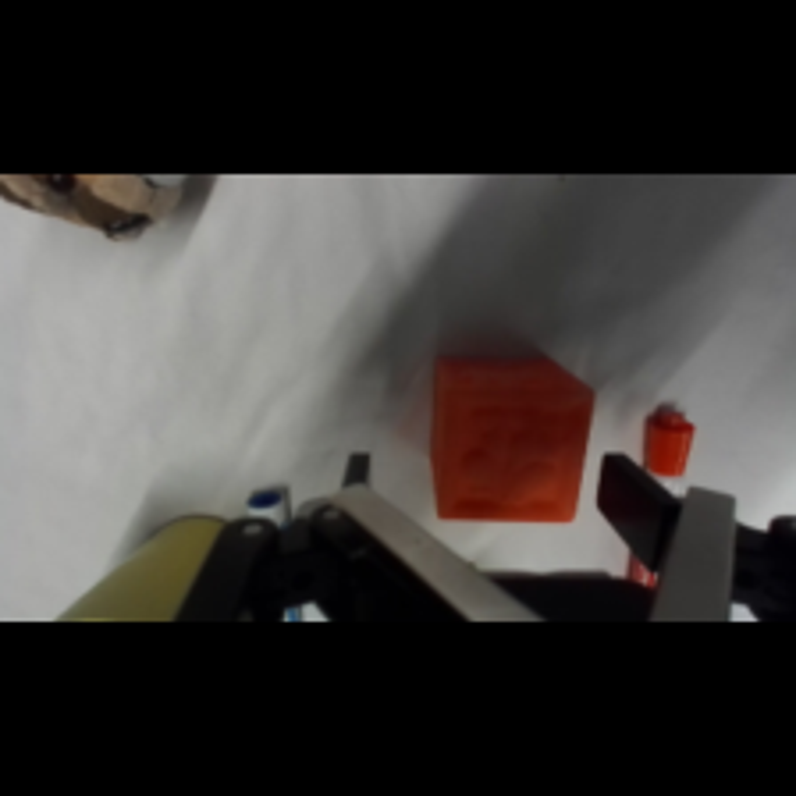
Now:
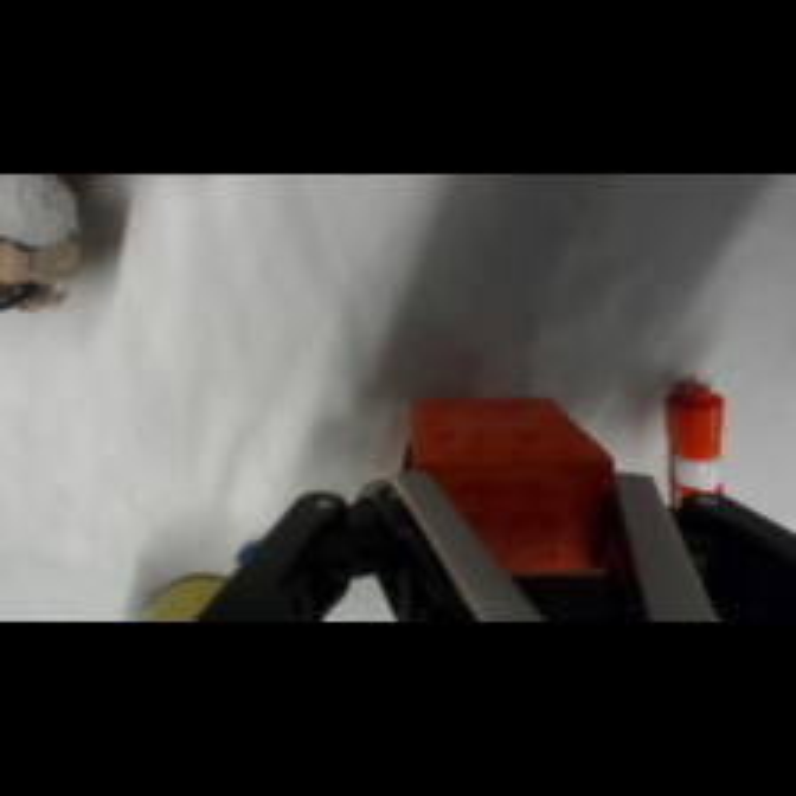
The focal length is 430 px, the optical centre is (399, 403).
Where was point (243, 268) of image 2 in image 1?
[313, 241]
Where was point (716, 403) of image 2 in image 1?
[687, 429]
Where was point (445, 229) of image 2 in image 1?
[494, 242]
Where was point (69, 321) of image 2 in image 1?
[140, 258]
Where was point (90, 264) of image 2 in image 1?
[174, 211]
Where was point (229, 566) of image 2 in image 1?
[235, 511]
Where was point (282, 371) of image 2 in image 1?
[326, 338]
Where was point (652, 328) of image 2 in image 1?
[646, 358]
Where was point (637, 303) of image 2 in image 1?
[638, 335]
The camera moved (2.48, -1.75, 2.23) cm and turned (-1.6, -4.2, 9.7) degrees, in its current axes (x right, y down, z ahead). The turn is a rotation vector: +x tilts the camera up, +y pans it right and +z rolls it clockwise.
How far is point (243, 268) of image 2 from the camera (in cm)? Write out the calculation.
Same point in image 1: (313, 241)
Lens distortion: small
Corrected for the turn = (313, 241) rotated by (1.6, 4.2, -9.7) degrees = (318, 244)
Disparity in x = 318 - 243 = 75 px
Pixels from centre = 318 - 399 = -81 px
Depth = (focal length * move right - pixels from centre * move ahead) / disparity = (430 * 2.48 - (-81) * 2.23) / 75 = (1066.4 - (-180.63)) / 75 = 1247.03 / 75 = 16.6 cm
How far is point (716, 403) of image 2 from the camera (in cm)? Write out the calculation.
Same point in image 1: (687, 429)
Lens distortion: small
Corrected for the turn = (687, 429) rotated by (1.6, 4.2, -9.7) degrees = (734, 364)
Disparity in y = 364 - 403 = -39 px
Pixels from centre = 364 - 403 = -39 px
Depth = (focal length * move down - pixels from centre * move ahead) / disparity = (430 * (-1.75) - (-39) * 2.23) / (-39) = (-752.5 - (-86.97)) / (-39) = -665.53 / (-39) = 17.1 cm
